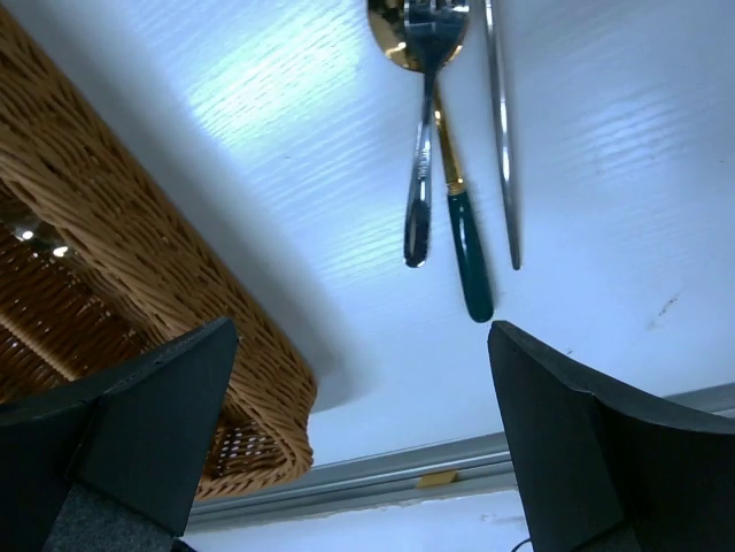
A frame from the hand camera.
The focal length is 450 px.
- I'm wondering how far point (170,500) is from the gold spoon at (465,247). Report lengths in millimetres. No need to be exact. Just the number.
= 175
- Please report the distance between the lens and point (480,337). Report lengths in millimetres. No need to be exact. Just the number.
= 283
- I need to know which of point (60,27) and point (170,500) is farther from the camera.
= point (60,27)
